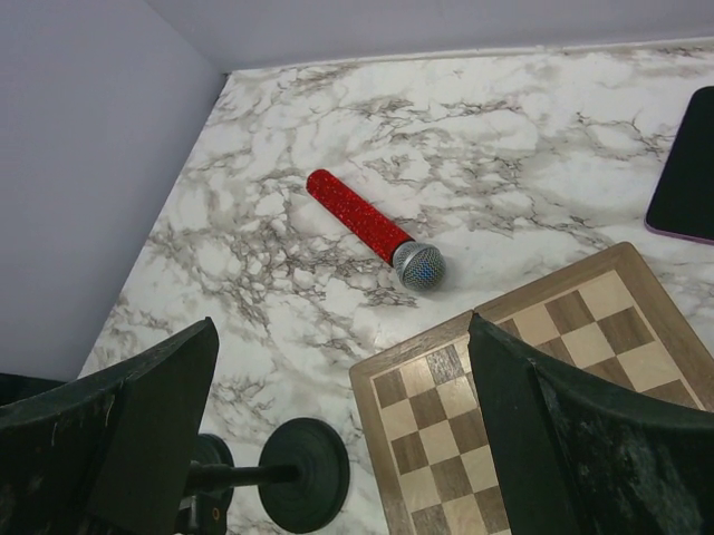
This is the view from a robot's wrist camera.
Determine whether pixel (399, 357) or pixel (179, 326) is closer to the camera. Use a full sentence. Looking at pixel (399, 357) and pixel (179, 326), the camera sits closer to pixel (399, 357).
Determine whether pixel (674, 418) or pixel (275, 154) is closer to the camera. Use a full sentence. Looking at pixel (674, 418) and pixel (275, 154), the camera sits closer to pixel (674, 418).
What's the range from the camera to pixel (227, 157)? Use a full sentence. Looking through the camera, pixel (227, 157) is about 743 mm away.
